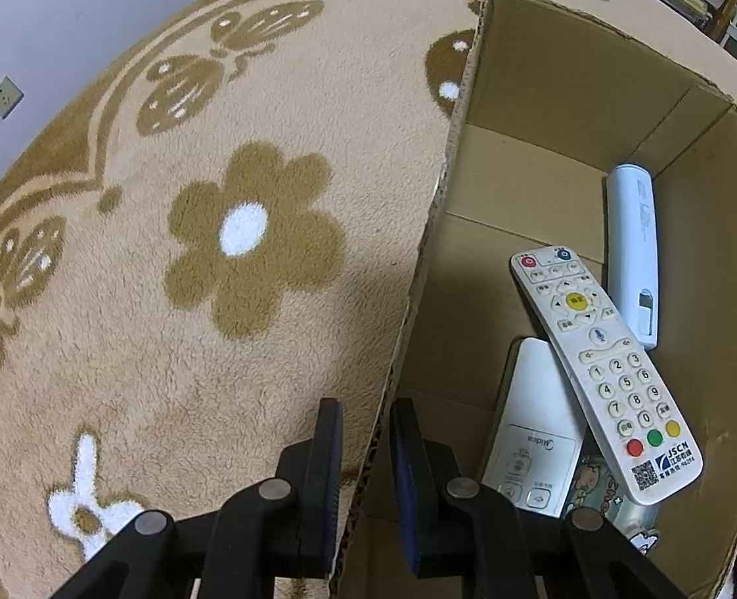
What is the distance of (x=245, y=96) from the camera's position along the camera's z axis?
0.848ft

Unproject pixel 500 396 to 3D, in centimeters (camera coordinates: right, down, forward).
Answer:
(6.3, 4.6, 18.4)

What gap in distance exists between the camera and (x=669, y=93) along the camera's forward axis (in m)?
0.142

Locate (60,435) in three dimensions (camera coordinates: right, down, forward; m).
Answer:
(-0.197, 0.086, 0.193)

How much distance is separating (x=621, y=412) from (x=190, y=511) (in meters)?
0.215

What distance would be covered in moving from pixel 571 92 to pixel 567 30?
0.136ft

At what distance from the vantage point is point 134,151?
0.258 meters

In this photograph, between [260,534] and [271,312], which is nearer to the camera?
[260,534]

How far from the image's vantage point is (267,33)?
0.938 ft

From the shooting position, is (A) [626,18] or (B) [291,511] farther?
(A) [626,18]

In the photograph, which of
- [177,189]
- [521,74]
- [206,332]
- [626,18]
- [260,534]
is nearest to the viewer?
[260,534]

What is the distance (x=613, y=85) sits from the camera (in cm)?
15.6

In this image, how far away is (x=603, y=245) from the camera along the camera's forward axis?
0.209 meters

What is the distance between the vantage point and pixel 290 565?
0.063m

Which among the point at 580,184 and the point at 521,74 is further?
the point at 580,184

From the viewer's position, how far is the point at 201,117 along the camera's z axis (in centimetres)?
25.8

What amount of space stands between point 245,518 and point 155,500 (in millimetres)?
167

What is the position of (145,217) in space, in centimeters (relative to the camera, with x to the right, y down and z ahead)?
(-14.6, -5.4, 23.4)

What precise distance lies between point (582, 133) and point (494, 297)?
0.114m

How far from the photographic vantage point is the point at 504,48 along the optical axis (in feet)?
0.535

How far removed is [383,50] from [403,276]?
0.179m

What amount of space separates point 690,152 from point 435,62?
181mm

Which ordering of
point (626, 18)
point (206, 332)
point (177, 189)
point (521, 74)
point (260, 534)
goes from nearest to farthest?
point (260, 534) < point (521, 74) < point (206, 332) < point (177, 189) < point (626, 18)
